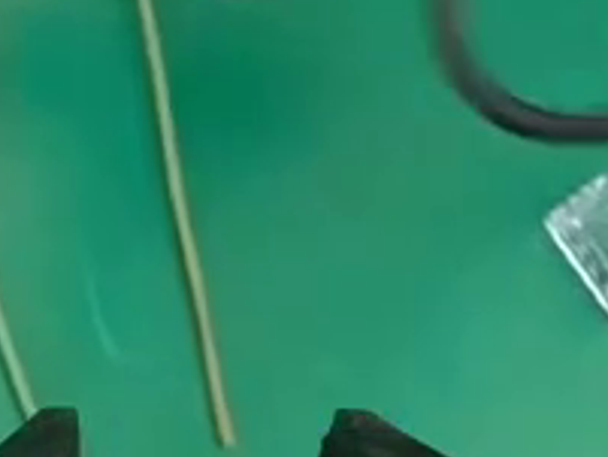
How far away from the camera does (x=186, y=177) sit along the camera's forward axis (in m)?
0.358

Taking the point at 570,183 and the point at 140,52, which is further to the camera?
the point at 570,183

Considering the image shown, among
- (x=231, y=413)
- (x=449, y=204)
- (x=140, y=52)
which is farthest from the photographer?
(x=449, y=204)

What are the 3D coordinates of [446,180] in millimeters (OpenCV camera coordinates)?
(55, -19, 422)

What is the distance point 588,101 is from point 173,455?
27.5 centimetres

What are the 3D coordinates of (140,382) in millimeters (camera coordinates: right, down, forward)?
(-54, 50, 316)

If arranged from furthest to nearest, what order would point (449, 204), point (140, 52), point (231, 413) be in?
point (449, 204), point (140, 52), point (231, 413)

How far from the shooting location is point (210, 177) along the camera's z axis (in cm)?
36.4

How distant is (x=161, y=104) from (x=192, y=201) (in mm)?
39

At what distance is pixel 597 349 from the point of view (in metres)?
0.425

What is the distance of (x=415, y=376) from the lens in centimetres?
37.4

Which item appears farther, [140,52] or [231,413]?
[140,52]

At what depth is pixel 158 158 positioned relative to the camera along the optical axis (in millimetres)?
355

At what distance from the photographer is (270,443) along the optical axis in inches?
13.06

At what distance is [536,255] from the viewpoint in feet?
1.414

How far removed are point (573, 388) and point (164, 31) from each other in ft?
0.692

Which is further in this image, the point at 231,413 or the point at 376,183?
the point at 376,183

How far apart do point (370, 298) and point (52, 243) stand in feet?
0.405

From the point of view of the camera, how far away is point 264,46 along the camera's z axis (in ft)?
1.324

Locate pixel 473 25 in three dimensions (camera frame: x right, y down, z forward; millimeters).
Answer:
(72, -90, 471)

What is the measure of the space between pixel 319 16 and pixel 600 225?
0.141 meters

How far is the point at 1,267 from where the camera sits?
0.307m
